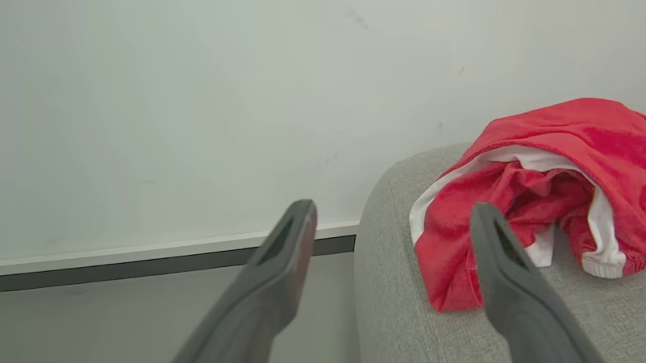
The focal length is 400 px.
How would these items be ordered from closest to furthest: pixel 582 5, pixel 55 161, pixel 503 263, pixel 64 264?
pixel 503 263 < pixel 582 5 < pixel 55 161 < pixel 64 264

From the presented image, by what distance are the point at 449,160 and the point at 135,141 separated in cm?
48.9

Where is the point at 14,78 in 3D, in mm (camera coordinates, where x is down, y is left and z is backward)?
(-138, 410, -598)

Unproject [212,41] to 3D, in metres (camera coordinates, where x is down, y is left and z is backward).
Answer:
(-0.190, 0.146, -0.571)

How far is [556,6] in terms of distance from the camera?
531 mm

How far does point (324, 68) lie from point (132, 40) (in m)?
0.253

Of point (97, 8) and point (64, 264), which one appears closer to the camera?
point (97, 8)

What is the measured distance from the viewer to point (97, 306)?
73.6cm

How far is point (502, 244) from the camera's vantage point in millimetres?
84

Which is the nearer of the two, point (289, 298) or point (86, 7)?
point (289, 298)

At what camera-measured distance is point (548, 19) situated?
1.774ft

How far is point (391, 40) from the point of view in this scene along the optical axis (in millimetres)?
566

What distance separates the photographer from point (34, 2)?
21.64 inches

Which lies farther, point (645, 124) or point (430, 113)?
point (430, 113)

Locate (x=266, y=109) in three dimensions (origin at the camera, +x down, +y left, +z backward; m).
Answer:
(-0.109, 0.082, -0.622)

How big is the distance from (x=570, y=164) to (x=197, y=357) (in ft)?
0.681

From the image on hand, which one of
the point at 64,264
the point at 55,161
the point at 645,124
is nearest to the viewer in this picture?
the point at 645,124

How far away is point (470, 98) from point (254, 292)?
605mm

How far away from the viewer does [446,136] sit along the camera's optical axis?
643mm

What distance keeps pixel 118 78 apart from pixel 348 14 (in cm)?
32.9

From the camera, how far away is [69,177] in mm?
681

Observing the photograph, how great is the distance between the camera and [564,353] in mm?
58

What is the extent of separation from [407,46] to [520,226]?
407mm
